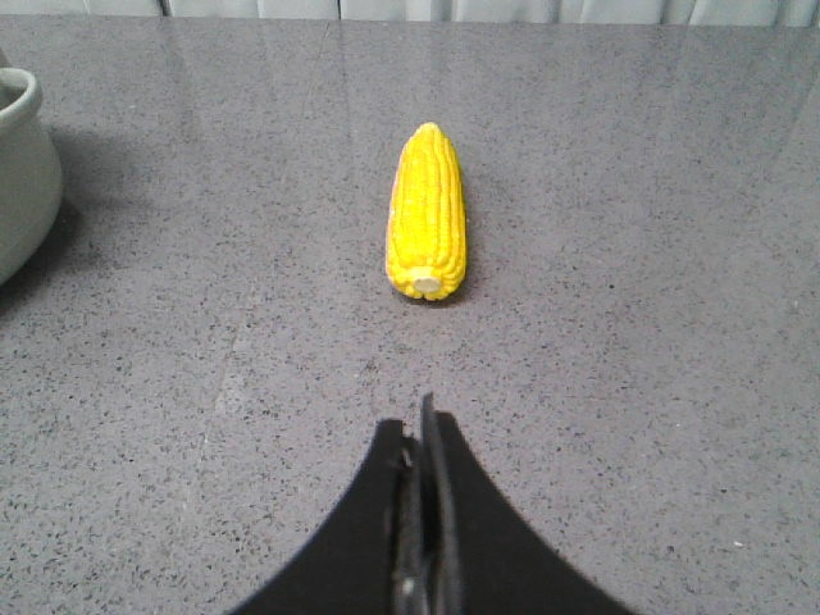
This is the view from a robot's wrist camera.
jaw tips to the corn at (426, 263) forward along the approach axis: 26.4 centimetres
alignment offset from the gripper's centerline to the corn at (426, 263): right 0.7 centimetres / down 4.6 centimetres
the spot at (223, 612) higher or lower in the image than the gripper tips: lower
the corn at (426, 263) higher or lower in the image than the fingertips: higher
